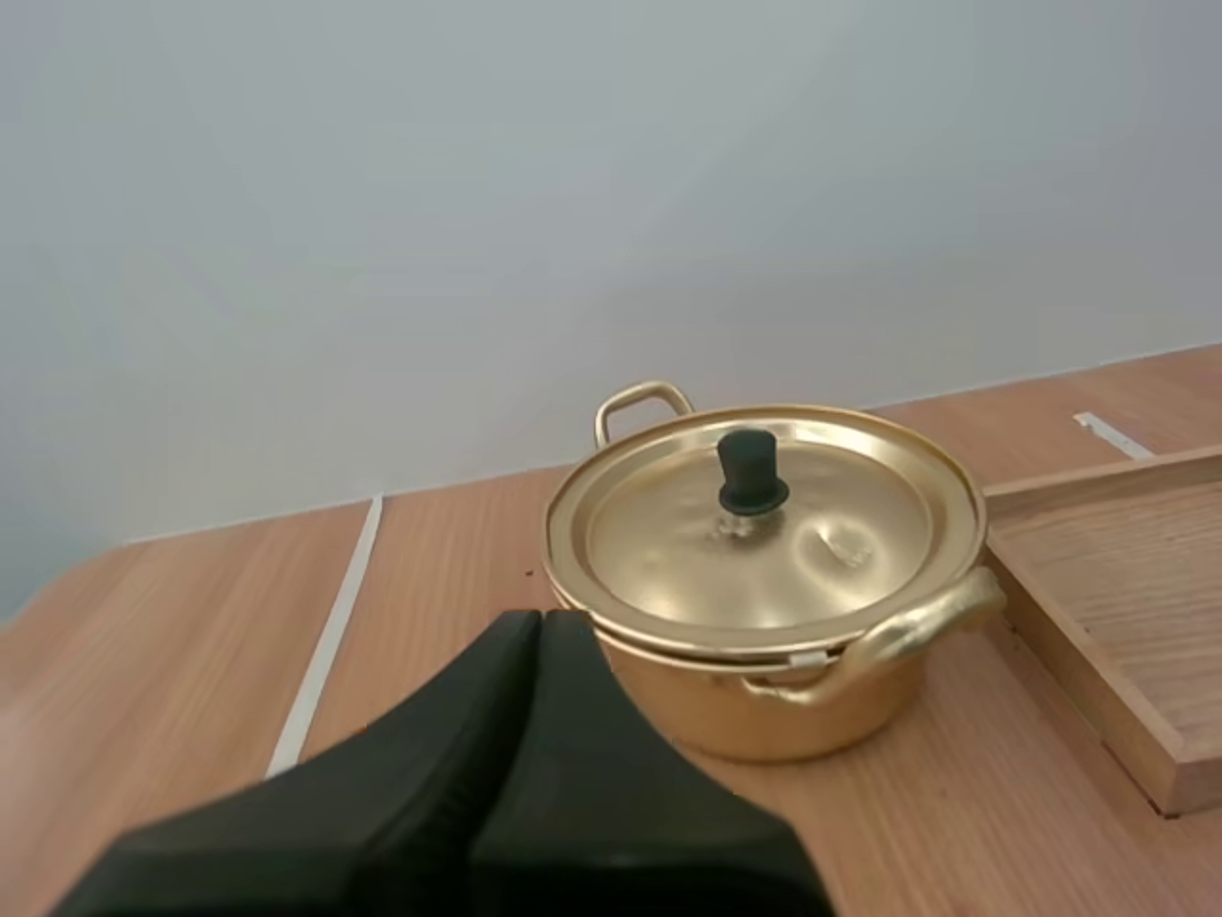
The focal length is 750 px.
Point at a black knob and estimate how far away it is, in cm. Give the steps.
Pixel: (749, 472)
Opposite edges: (750, 428), (754, 514)
Apparent span = sqrt((754 - 750)**2 + (514 - 428)**2) = 86 px
Physical span ~ 3.2 cm
Distance = focal length * physical span / apparent span = 750 * 3.2 / 86 = 27.9 cm
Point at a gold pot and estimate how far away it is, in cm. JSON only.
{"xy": [764, 595], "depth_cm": 25.0}
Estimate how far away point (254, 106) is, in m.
0.39
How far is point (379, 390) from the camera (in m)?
0.47
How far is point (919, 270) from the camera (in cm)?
46.6
